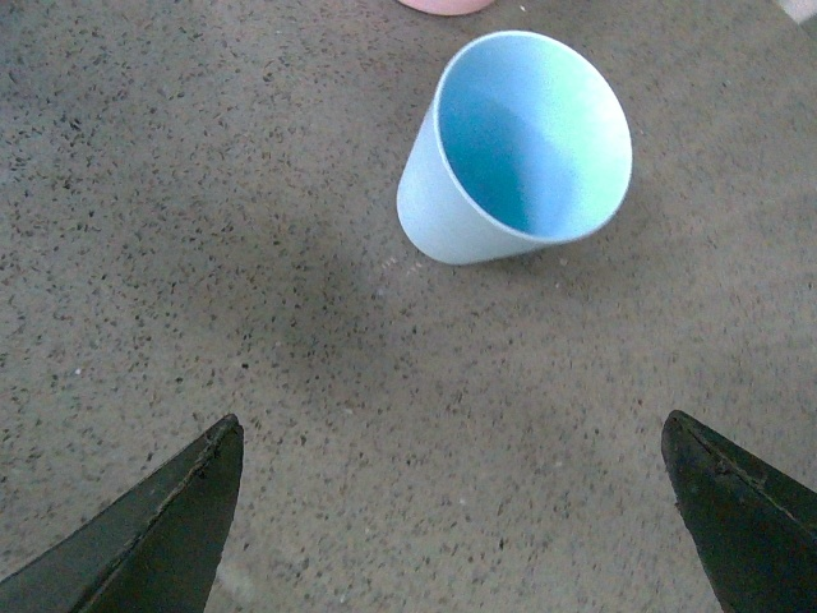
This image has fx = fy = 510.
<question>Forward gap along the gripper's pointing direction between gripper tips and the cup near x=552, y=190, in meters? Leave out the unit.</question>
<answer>0.131</answer>
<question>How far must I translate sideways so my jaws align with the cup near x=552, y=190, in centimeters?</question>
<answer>5.1 right</answer>
